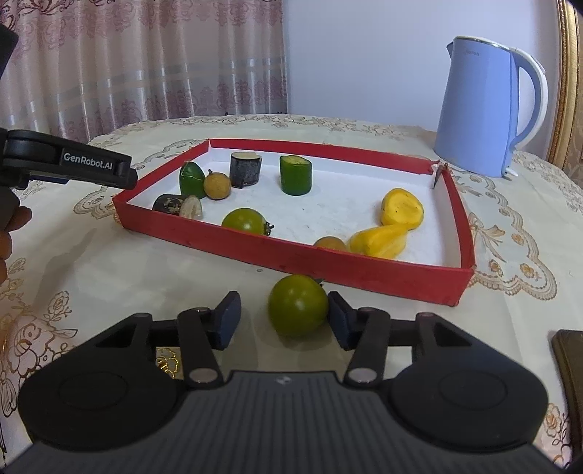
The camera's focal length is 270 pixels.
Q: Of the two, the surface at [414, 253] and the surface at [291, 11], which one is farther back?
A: the surface at [291, 11]
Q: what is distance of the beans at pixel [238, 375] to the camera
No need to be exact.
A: I can't find the beans in this picture.
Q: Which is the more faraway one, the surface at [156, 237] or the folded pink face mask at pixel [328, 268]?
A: No folded pink face mask in view, so I can't say.
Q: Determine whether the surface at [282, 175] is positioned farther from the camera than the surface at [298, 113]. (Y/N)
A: N
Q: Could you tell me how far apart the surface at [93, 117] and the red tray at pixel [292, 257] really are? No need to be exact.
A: 99 cm
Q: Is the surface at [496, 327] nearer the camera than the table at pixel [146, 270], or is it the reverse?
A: the surface at [496, 327]
